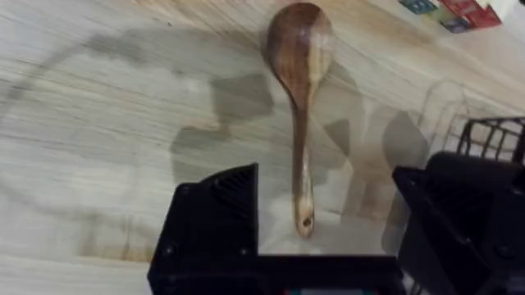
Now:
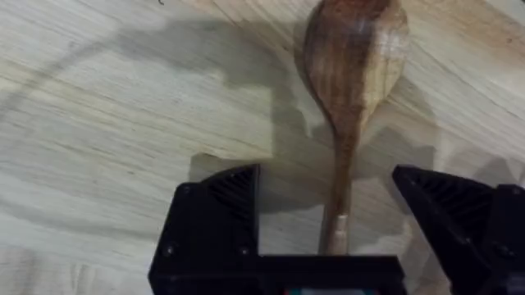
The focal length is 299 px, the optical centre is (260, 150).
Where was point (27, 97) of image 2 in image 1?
[84, 97]
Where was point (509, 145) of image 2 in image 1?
[407, 101]
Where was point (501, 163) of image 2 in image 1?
[404, 114]
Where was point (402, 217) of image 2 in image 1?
[345, 158]
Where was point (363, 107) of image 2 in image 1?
[310, 84]
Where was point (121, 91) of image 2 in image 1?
[148, 87]
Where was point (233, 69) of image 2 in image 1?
[222, 66]
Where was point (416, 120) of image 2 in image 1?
[345, 90]
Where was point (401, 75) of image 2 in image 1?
[332, 61]
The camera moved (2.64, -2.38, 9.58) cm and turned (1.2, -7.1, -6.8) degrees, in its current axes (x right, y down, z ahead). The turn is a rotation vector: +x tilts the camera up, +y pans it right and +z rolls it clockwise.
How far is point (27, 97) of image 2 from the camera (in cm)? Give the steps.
Match in image 1: (84, 97)
Lens distortion: small
With the camera's turn undone = (84, 97) rotated by (-1.2, 7.1, 6.8) degrees = (138, 89)
Disparity in x = 138 − 27 = 111 px
Pixels from centre = 138 − 260 = -122 px
Depth = (focal length × move right − pixels from centre × move ahead) ÷ disparity = (299 × 2.64 − (-122) × 9.58) ÷ 111 = (789.36 − (-1168.76)) ÷ 111 = 1958.12 ÷ 111 = 17.6 cm
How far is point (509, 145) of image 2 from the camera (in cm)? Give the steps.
Match in image 1: (407, 101)
Lens distortion: small
With the camera's turn undone = (407, 101) rotated by (-1.2, 7.1, 6.8) degrees = (461, 125)
Disparity in x = 461 − 509 = -48 px
Pixels from centre = 461 − 260 = 201 px
Depth = (focal length × move right − pixels from centre × move ahead) ÷ disparity = (299 × 2.64 − 201 × 9.58) ÷ (-48) = (789.36 − 1925.58) ÷ (-48) = -1136.22 ÷ (-48) = 23.7 cm
